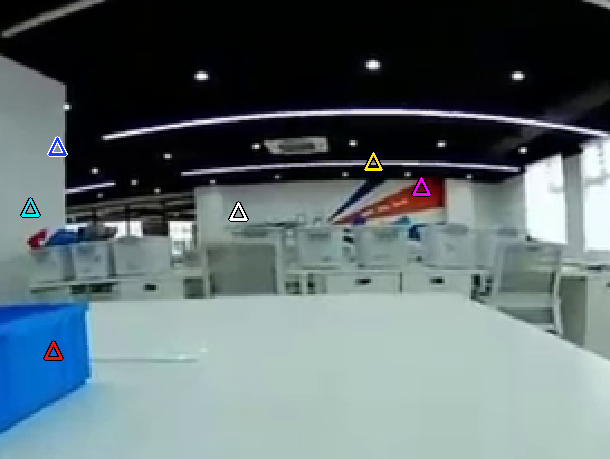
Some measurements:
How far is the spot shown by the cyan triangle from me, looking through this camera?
About 3.0 m.
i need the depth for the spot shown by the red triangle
About 0.3 m.
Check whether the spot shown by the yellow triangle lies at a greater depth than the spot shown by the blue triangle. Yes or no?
Yes.
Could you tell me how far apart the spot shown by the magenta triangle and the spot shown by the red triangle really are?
About 5.9 m.
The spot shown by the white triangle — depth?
About 5.6 m.
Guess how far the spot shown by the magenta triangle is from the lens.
About 5.9 m.
